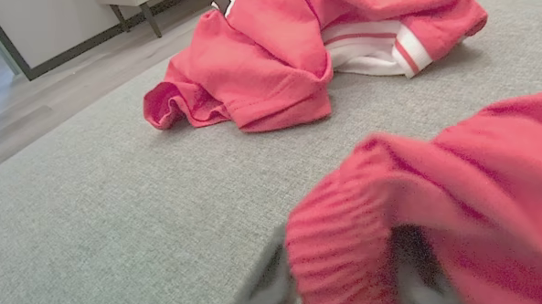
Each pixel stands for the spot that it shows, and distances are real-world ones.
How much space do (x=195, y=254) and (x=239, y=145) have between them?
0.082 meters

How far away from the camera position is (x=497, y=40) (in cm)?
27.5

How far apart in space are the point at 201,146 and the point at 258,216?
0.090 m

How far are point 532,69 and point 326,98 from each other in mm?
114

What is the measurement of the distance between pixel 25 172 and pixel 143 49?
162.0 centimetres

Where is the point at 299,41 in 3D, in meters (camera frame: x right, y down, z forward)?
(0.018, -0.065, 0.275)

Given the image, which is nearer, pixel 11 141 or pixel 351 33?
pixel 351 33

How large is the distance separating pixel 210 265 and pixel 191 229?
31 mm

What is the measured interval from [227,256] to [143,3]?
188.7 cm

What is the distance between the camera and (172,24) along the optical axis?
208.4 centimetres

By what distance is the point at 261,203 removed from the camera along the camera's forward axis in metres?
0.224

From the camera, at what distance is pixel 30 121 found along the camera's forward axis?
1693mm

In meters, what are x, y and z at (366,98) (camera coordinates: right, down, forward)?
(0.056, -0.032, 0.266)

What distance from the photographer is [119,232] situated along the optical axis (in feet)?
0.831

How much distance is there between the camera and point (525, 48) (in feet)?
0.836

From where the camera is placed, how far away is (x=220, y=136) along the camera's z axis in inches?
11.47

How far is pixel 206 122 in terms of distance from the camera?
1.027ft

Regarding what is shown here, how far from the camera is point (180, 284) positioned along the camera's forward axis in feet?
0.663

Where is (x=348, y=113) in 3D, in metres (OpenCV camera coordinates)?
(0.045, -0.022, 0.260)
